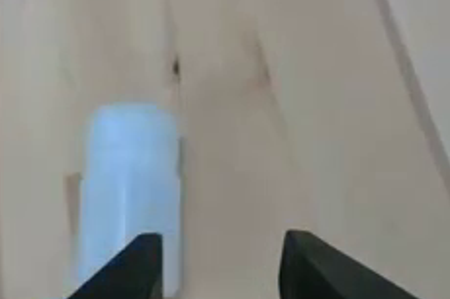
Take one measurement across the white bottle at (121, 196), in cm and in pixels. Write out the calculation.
Real span ≈ 3.6 cm
Edge pixels: (80, 193), (181, 201)
Span in the image = sqrt((181 - 80)^2 + (201 - 193)^2) = 101 px
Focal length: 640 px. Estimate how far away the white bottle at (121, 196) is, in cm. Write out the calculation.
Distance = focal length * real span / span in the image = 640 * 3.6 / 101 = 22.8 cm
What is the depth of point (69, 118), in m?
0.26
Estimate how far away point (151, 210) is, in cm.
21.2
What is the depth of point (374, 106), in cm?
20.0
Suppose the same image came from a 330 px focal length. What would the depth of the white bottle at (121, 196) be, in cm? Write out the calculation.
Distance = focal length * real span / span in the image = 330 * 3.6 / 101 = 11.8 cm
